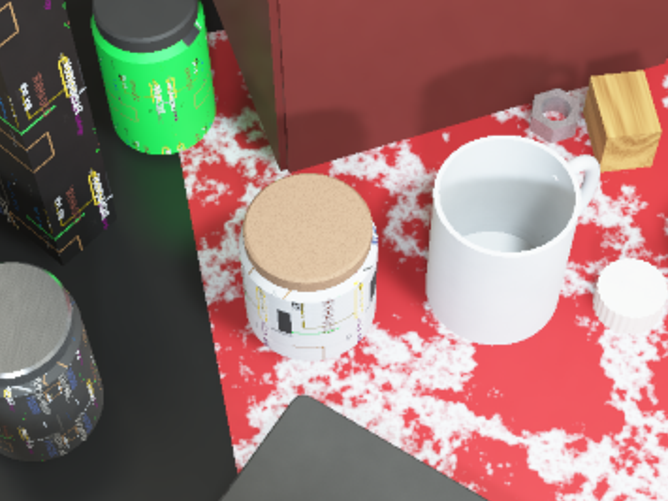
### Does the jar near (309, 266) appear closer to the camera than the point at (663, 211) in this picture?
Yes.

### Does the point at (533, 130) appear closer to the camera than the point at (4, 338) in this picture?
No.

### distance camera the point at (113, 157)
Answer in a sentence.
From the viewpoint of this photo, the point at (113, 157) is 109.1 cm away.

### Depth to the point at (508, 215), please. Answer in a sentence.
In camera coordinates, the point at (508, 215) has a depth of 102.9 cm.

### If I'm looking through this camera, how far away is the point at (51, 177)? Answer in a sentence.
Along the camera's viewing axis, the point at (51, 177) is 96.5 cm out.

### What's the range from the camera to the point at (490, 223)? Answer in a sentence.
In this image, the depth of the point at (490, 223) is roughly 104.0 cm.

